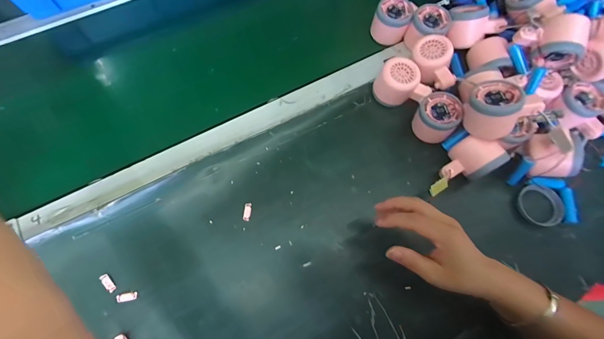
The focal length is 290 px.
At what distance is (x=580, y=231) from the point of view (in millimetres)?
398

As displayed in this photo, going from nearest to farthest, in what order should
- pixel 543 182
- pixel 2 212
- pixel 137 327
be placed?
pixel 137 327, pixel 543 182, pixel 2 212

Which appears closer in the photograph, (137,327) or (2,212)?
(137,327)

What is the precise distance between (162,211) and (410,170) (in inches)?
13.91

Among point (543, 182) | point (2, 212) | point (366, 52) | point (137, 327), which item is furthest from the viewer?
point (366, 52)

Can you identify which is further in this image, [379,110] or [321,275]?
[379,110]

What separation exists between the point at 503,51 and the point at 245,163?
0.423 metres

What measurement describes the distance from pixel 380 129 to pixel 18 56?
666 millimetres

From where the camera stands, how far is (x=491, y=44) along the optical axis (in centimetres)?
45.1

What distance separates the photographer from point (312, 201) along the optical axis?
1.339 ft

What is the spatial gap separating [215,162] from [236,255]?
0.132 metres

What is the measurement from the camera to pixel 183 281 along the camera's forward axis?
1.219ft

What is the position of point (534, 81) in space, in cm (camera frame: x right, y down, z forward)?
(31.8, -12.0, 39.6)

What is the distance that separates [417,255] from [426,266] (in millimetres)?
14

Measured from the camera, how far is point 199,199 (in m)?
0.397

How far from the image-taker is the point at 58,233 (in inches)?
14.31

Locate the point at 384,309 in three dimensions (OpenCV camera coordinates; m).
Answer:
(0.104, 0.177, 0.366)

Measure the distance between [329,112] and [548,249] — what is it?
1.184ft

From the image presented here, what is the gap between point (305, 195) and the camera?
1.345 ft

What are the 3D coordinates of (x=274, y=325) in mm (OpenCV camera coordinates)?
(-34, 193, 358)

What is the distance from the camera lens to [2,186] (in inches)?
19.75

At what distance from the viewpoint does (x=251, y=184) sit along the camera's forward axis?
1.351ft

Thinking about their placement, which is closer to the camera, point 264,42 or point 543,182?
point 543,182
